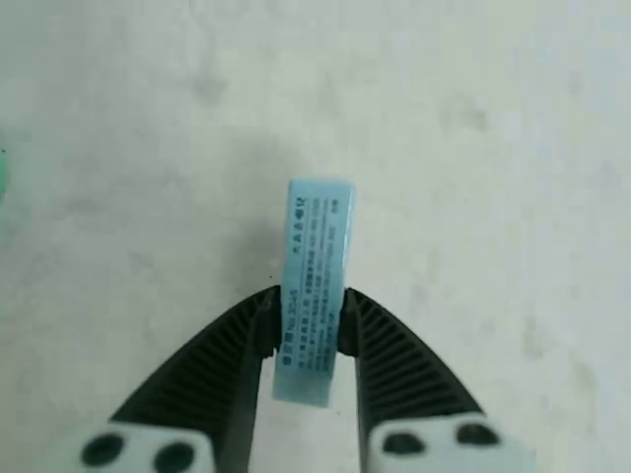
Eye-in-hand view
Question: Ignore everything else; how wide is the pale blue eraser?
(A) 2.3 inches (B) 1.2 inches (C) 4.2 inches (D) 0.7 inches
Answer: D

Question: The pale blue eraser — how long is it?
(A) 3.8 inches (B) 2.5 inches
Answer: B

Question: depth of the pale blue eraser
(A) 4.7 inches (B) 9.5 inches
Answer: A

